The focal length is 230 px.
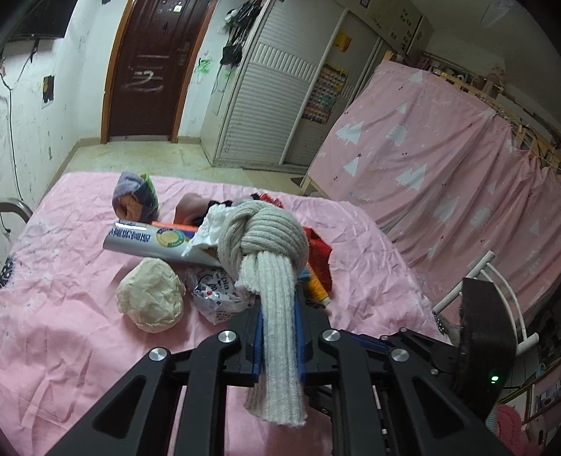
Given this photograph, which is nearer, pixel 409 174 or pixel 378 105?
pixel 409 174

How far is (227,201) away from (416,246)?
4.557 feet

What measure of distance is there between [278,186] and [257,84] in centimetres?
99.8

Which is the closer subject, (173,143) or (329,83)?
(329,83)

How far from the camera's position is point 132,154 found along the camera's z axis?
1722 millimetres

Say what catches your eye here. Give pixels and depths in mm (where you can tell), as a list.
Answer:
- knotted grey knit sock (270,241): 106 mm
- pink curtain (441,165): 1107 mm
- printed plastic wrapper (219,296): 161 mm
- pink bedsheet (59,281)

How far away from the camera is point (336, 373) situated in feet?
0.202

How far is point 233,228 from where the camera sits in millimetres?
110

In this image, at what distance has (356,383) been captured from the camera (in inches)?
2.03

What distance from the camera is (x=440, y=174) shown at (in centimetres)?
111.9

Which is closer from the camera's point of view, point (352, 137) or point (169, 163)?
point (352, 137)

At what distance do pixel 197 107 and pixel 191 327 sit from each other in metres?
2.499

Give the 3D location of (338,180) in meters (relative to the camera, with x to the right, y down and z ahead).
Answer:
(0.448, -0.373, 1.666)

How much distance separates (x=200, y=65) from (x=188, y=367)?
2.514 m

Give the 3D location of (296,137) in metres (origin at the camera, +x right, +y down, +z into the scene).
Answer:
(0.175, -0.979, 2.277)

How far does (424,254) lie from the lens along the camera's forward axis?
1.227 meters

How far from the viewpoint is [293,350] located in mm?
84

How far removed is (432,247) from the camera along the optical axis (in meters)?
1.203
